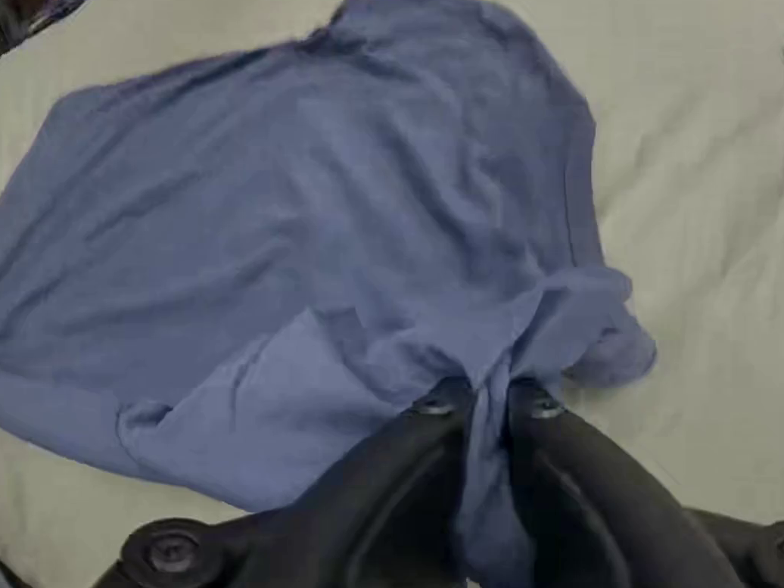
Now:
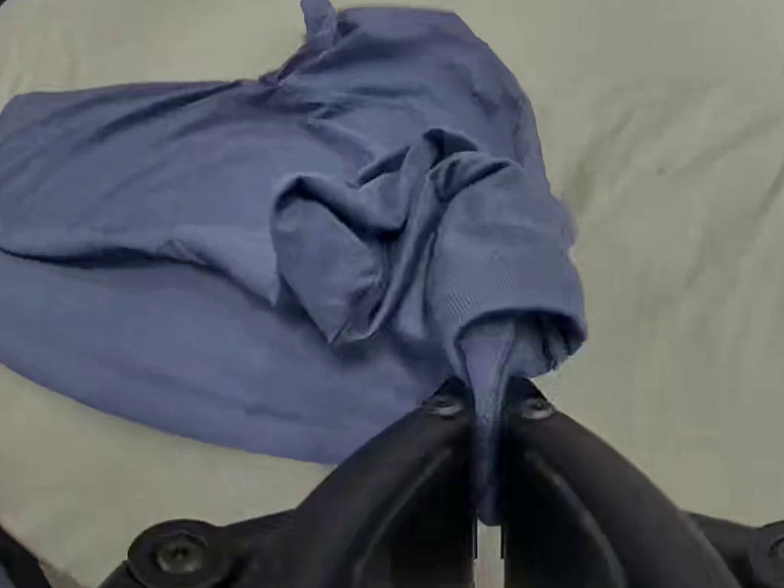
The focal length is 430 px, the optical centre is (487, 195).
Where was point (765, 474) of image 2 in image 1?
out of view
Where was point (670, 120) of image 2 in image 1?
[674, 115]
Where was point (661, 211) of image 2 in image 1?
[679, 206]
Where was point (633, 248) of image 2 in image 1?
[657, 246]
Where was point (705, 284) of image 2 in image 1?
[731, 273]
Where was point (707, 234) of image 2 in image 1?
[726, 223]
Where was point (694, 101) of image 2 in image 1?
[695, 93]
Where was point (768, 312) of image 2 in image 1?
out of view
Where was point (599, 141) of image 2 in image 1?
[609, 144]
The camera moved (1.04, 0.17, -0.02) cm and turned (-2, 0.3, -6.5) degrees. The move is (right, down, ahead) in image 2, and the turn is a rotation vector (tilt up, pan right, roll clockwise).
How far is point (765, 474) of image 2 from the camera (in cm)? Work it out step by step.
Same point in image 1: out of view, so can't triangulate
Depth by eye ≈ 17.0 cm
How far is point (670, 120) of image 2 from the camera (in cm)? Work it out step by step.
Same point in image 1: (674, 115)
Lens distortion: too large to triangulate
Depth by eye ≈ 32.7 cm
